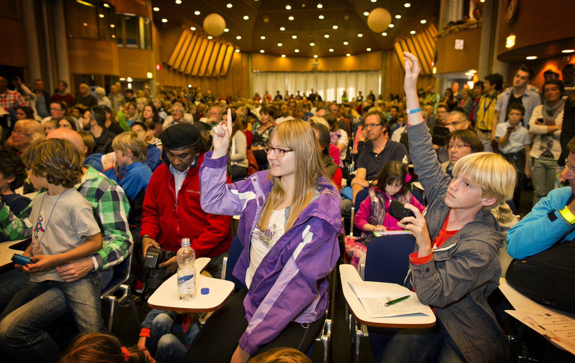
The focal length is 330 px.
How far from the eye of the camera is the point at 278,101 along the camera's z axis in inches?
468

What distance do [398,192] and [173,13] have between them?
15.6 meters

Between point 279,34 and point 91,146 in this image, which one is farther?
point 279,34

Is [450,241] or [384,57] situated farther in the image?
[384,57]

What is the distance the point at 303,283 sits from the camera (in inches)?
58.7

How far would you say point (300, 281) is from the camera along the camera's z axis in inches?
58.6

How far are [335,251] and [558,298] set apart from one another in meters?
0.99

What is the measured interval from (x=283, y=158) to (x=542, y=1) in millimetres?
7724

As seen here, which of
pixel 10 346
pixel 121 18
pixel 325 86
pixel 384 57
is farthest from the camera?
pixel 325 86

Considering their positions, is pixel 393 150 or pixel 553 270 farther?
pixel 393 150

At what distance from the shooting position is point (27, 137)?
142 inches

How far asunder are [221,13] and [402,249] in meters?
16.2

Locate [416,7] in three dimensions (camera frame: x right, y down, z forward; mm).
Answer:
(5430, -7353, 14023)

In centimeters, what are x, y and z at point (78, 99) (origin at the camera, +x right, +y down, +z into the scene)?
(-519, -203, 826)

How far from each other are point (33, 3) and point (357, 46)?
733 inches

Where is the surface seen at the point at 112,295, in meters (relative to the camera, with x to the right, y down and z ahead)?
(-1.18, 0.77, 2.25)

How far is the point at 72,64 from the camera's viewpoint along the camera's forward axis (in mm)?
11352

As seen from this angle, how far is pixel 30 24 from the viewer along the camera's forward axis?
9.48 m

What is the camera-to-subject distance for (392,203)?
1758mm

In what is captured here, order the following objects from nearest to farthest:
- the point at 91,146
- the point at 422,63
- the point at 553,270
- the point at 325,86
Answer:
1. the point at 553,270
2. the point at 91,146
3. the point at 422,63
4. the point at 325,86

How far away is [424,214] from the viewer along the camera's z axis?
6.00 ft

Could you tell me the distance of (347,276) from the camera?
1773mm

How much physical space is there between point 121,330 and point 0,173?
1.45 m
